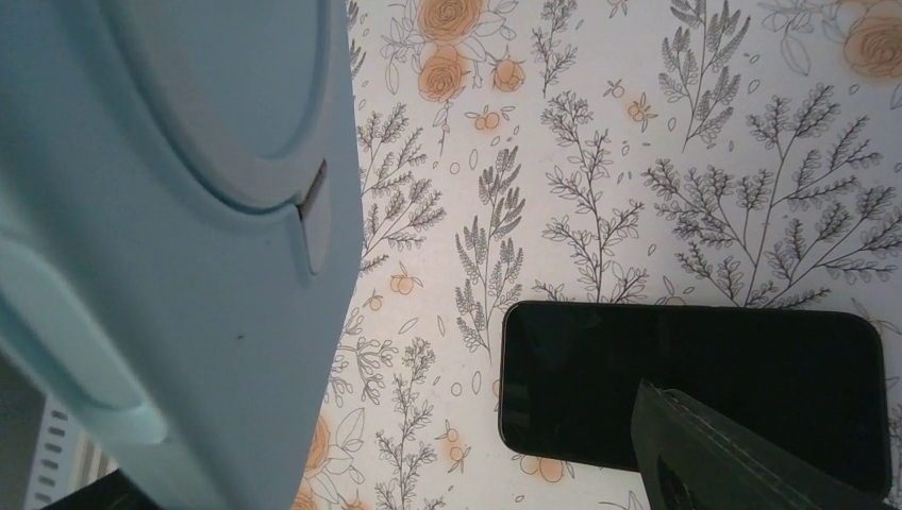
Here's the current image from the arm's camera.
Input: If the gripper were moved 120 millimetres forward, would its fingertips stop short of the black phone at (781, 367)? True or false?
Output: false
Input: I need the floral cloth at (631, 151) at the black phone at (781, 367). Do I move it left or right in the picture?
Output: right
Input: On screen, is the black phone at (781, 367) positioned down or up compared with the floral cloth at (631, 151)?
Output: down
Input: Is advancing the gripper 280 millimetres enough to take its fingertips past the floral cloth at (631, 151)? True or false?
Output: true
